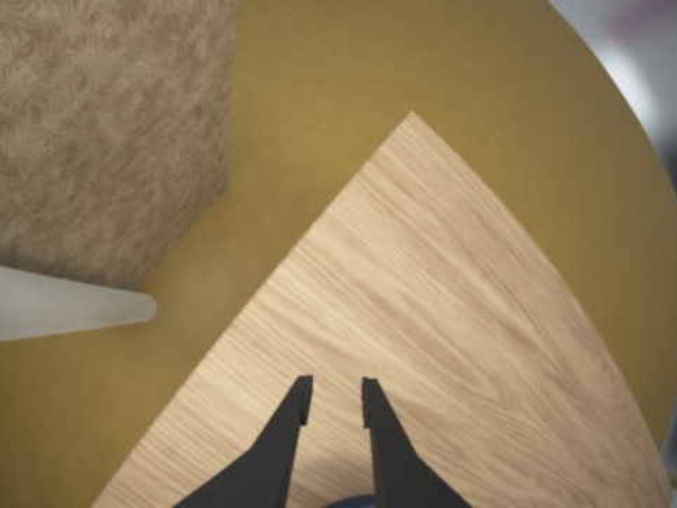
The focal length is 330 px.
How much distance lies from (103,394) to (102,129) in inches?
37.56

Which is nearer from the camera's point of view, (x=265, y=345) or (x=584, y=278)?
(x=265, y=345)

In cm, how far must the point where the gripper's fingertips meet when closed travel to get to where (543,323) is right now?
35.9

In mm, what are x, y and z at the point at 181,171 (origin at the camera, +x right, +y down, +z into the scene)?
(-343, -181, 651)

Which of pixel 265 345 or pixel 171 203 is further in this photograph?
pixel 171 203

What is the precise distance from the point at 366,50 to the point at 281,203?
0.913 m

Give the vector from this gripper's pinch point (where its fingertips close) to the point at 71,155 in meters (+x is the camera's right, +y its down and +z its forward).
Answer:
(-0.328, -0.180, 0.160)

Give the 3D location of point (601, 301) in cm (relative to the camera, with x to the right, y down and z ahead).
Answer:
(176.3, 31.3, 171.0)

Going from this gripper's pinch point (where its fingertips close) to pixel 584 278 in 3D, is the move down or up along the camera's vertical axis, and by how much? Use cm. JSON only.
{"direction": "down", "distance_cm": 9.4}

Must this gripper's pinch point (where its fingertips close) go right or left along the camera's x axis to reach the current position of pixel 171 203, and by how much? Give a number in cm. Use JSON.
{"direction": "left", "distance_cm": 40.7}

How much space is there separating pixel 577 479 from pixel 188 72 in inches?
36.11

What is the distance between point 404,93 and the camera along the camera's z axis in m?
1.408

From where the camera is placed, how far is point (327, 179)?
1214mm

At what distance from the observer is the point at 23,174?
0.237 meters

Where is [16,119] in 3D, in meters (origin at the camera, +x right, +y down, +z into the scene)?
(-0.301, -0.128, 0.185)

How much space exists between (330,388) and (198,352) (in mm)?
858

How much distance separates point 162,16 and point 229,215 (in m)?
0.843

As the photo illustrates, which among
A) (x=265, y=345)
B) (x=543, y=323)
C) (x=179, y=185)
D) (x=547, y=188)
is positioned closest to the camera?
(x=265, y=345)

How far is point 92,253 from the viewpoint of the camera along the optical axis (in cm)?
51.1

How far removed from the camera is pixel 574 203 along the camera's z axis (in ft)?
5.690

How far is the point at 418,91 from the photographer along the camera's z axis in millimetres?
1440

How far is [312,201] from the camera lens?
1182 millimetres

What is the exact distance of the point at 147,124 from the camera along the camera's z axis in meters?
0.413

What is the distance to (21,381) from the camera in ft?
2.399

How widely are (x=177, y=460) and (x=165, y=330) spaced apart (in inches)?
33.41

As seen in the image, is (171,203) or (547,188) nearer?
(171,203)

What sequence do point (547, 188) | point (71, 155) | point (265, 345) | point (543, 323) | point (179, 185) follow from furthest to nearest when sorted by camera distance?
point (547, 188), point (179, 185), point (543, 323), point (71, 155), point (265, 345)
